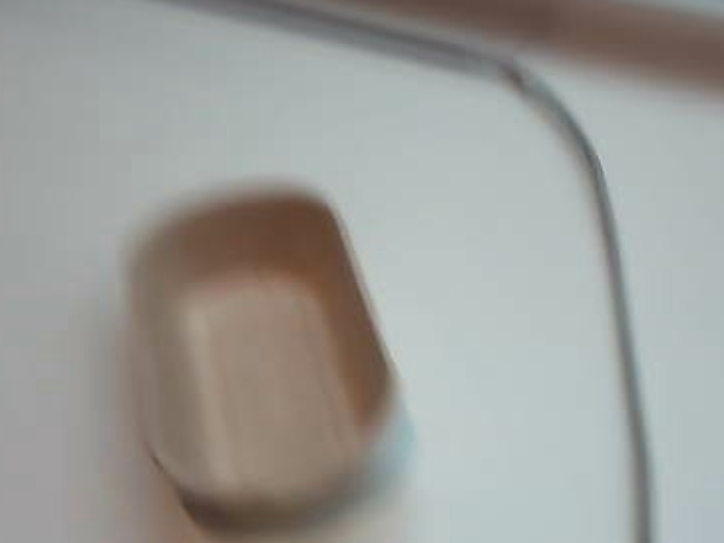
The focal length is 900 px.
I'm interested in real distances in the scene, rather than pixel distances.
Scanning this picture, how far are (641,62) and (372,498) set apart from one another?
387mm

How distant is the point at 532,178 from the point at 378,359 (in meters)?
0.20

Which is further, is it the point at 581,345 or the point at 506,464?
the point at 581,345

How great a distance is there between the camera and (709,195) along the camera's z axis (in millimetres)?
534

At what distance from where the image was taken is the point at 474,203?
0.55 meters

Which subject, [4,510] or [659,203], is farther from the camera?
[659,203]

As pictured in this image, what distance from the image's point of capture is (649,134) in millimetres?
580

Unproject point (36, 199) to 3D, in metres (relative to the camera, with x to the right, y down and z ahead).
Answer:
(-0.205, -0.045, 0.592)

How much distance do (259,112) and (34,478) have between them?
294mm

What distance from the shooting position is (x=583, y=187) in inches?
21.64

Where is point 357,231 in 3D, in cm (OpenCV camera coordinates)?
(-0.3, -2.4, 54.2)

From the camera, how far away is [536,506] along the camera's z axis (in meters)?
0.40

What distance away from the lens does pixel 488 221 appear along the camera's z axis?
0.54 meters

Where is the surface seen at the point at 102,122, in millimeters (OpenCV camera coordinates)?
(-179, -103, 645)

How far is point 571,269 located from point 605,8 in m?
0.28

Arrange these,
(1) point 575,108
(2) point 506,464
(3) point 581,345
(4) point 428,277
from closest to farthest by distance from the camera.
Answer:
(2) point 506,464 → (3) point 581,345 → (4) point 428,277 → (1) point 575,108

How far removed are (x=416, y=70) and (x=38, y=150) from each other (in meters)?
0.26

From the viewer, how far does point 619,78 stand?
0.62 metres

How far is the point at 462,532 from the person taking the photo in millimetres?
400

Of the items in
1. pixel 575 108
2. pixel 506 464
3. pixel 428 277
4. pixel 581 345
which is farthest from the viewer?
pixel 575 108

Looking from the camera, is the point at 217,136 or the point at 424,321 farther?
the point at 217,136

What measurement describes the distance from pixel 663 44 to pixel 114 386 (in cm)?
44.6

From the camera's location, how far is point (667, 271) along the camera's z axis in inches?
19.49
